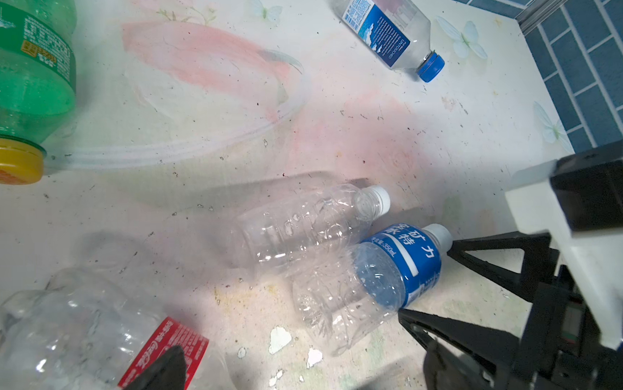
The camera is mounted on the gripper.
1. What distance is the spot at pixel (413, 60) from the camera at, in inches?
13.5 inches
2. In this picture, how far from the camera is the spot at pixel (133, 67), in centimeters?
22.9 centimeters
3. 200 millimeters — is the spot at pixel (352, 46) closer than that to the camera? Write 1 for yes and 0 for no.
0
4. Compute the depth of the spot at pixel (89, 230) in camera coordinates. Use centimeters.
17.6 centimeters
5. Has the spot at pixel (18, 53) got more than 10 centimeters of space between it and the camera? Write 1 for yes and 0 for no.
1
